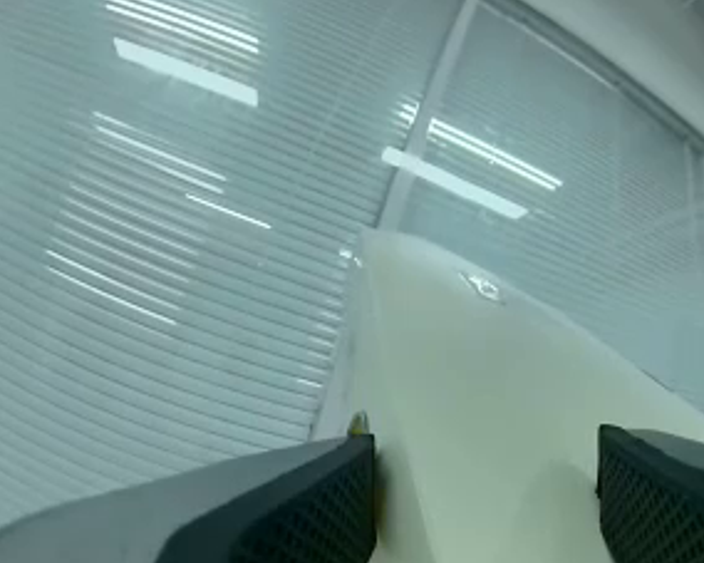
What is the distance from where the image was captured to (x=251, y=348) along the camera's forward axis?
57.4cm

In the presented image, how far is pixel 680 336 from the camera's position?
0.714m

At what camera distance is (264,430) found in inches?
21.84

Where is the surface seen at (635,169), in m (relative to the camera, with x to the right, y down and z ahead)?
(0.773, -0.312, 0.807)

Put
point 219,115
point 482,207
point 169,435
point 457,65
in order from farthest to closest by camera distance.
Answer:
point 457,65, point 482,207, point 219,115, point 169,435

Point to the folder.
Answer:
(492,437)

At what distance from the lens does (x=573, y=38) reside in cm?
84.5

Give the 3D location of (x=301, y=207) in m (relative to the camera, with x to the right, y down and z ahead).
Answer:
(-0.086, -0.121, 0.630)

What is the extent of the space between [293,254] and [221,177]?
0.571ft

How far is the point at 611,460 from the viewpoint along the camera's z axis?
0.063m

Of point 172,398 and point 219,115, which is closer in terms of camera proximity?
point 172,398

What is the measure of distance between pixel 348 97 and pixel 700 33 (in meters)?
1.954

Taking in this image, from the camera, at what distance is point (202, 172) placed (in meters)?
0.611

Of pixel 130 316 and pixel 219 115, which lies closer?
pixel 130 316

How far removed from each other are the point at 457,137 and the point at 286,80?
14.05 inches

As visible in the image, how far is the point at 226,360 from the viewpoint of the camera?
56.6 centimetres

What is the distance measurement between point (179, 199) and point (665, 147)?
1315 millimetres

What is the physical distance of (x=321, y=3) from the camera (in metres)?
0.723
